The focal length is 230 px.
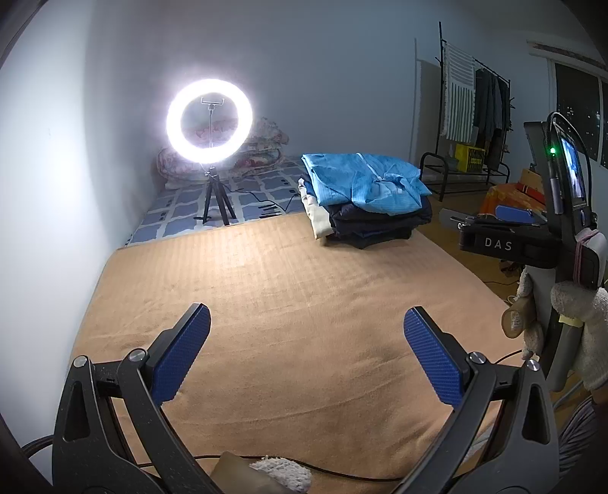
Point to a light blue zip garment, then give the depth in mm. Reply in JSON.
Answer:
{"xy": [365, 182], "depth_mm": 570}

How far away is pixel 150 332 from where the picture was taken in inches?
14.09

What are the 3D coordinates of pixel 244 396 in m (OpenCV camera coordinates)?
(-0.089, 0.229, 0.281)

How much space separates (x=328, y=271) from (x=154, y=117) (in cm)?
137.6

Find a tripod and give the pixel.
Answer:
[209, 114]

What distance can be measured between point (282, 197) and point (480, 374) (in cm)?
98.0

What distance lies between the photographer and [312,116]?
65.00 inches

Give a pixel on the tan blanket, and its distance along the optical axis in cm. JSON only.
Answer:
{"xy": [289, 296], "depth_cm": 46.8}

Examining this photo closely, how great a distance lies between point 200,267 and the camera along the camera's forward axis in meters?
0.543

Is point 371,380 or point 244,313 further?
point 244,313

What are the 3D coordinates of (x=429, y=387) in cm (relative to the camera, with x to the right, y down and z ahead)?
(20.1, 23.4, 28.0)

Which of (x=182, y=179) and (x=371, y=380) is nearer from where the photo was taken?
(x=371, y=380)

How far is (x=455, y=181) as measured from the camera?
87.56 inches

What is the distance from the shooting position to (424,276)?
51.8 centimetres

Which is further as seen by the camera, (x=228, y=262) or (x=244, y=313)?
(x=228, y=262)

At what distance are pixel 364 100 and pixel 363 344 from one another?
199.4 cm

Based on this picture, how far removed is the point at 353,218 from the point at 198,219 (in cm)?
56.6

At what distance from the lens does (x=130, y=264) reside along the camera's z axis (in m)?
0.533

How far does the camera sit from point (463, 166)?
194.8 centimetres

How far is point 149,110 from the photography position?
973mm

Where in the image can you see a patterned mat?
(213, 205)
